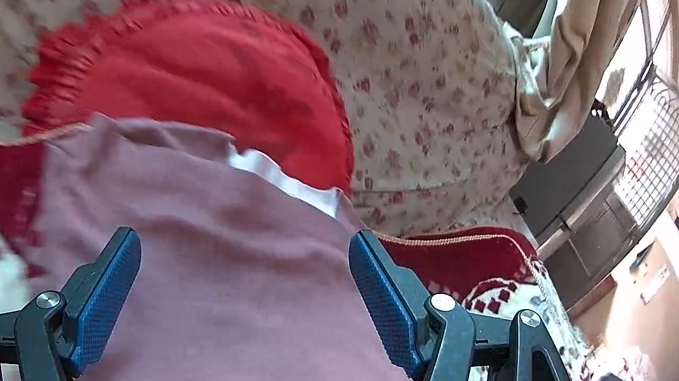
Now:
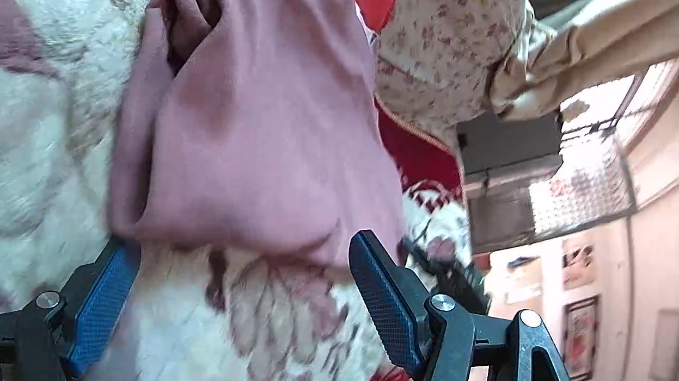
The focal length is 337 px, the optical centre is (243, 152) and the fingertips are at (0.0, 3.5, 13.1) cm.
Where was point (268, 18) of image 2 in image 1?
[162, 259]
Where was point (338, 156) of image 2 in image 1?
[303, 344]
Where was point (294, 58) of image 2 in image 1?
[209, 279]
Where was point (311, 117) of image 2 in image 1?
[246, 326]
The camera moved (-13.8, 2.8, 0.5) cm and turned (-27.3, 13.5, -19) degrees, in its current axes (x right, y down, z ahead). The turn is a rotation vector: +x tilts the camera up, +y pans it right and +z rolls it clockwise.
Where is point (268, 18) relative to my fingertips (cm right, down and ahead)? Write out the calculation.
Same point in image 1: (162, 259)
Lens distortion: small
With the camera's turn undone = (162, 259) rotated by (27.3, -13.5, 19) degrees = (67, 50)
Disparity in x = 67 - 268 = -201 px
Pixels from centre = 67 - 243 = -176 px
Depth = (focal length * move right - pixels from centre * move ahead) / disparity = (337 * (-13.8) - (-176) * 0.5) / (-201) = (-4650.6 - (-88)) / (-201) = -4562.6 / (-201) = 22.7 cm
Right of the camera ~ 1.7 cm
Down from the camera ~ -9.6 cm
From the fingertips = (right, down, depth) - fingertips = (1.7, -9.6, 22.7) - (0.0, 3.5, 13.1) = (1.7, -13.1, 9.6) cm
Between the fingers? no
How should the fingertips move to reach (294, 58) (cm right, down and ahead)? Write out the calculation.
Same point in image 1: (209, 279)
Lens distortion: small
With the camera's turn undone = (209, 279) rotated by (27.3, -13.5, 19) degrees = (115, 86)
Disparity in x = 115 - 294 = -179 px
Pixels from centre = 115 - 243 = -128 px
Depth = (focal length * move right - pixels from centre * move ahead) / disparity = (337 * (-13.8) - (-128) * 0.5) / (-179) = (-4650.6 - (-64)) / (-179) = -4586.6 / (-179) = 25.6 cm
Right of the camera ~ 4.0 cm
Down from the camera ~ -7.4 cm
From the fingertips = (right, down, depth) - fingertips = (4.0, -7.4, 25.6) - (0.0, 3.5, 13.1) = (4.0, -10.9, 12.5) cm
Between the fingers? no
